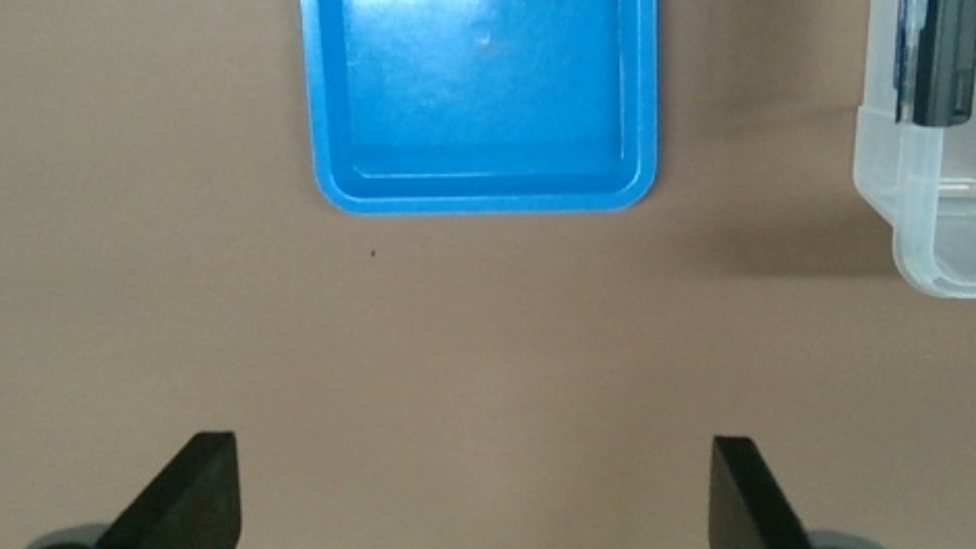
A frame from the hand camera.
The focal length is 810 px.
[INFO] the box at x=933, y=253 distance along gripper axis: 12.0 inches
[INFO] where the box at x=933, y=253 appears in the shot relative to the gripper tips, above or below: above
